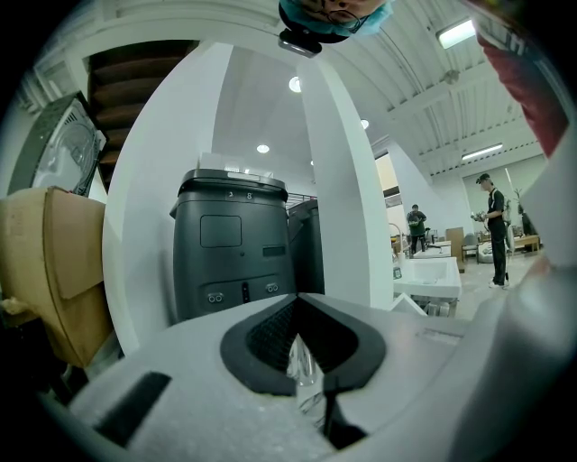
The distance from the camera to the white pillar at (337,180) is 530 mm.
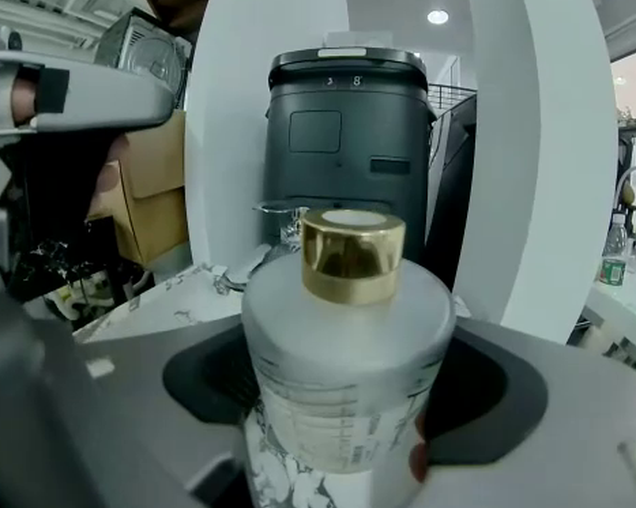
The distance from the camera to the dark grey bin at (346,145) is 507 mm.
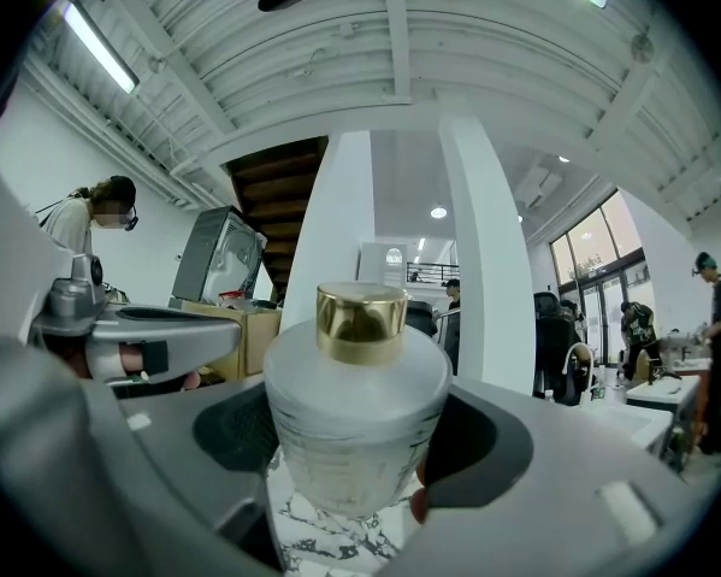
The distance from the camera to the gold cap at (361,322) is 54 mm.
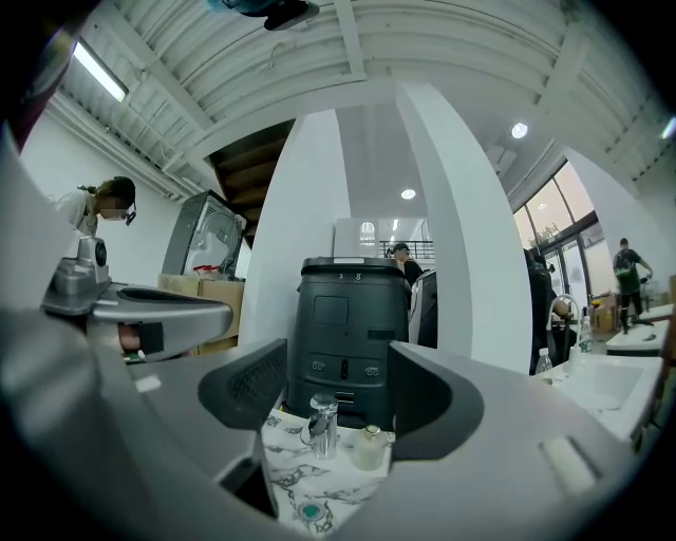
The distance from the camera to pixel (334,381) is 587 mm.
